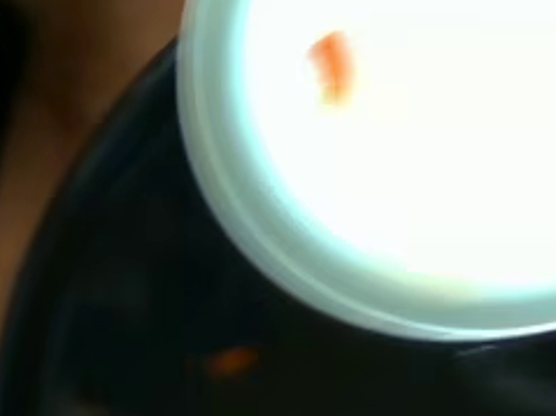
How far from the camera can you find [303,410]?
0.255 metres

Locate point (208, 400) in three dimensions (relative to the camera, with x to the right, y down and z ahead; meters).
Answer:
(-0.025, 0.070, 0.271)

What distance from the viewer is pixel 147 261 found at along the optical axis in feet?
0.983

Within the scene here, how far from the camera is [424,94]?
25.3 centimetres

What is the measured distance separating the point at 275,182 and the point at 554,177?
0.083 metres

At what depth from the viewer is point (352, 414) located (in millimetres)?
248

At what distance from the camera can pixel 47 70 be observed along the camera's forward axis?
14.47 inches

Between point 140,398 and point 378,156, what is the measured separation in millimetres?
125

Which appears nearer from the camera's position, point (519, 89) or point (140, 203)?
point (519, 89)

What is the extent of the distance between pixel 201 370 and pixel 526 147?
0.425 feet

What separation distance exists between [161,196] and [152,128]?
0.028 meters

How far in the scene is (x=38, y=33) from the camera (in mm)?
378

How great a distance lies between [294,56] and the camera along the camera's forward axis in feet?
0.911

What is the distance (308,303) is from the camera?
0.868 ft

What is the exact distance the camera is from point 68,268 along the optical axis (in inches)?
12.25

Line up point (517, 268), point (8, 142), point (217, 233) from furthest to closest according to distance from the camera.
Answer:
point (8, 142) > point (217, 233) > point (517, 268)

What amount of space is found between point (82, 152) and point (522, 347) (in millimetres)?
181

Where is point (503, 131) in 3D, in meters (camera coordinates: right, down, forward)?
(0.063, -0.022, 0.239)

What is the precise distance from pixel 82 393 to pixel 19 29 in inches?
7.59

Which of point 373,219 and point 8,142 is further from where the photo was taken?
point 8,142

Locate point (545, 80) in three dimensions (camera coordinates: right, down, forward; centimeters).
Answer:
(7.3, -3.6, 23.8)

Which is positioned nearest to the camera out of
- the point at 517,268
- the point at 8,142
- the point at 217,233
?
the point at 517,268

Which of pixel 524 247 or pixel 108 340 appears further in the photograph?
pixel 108 340
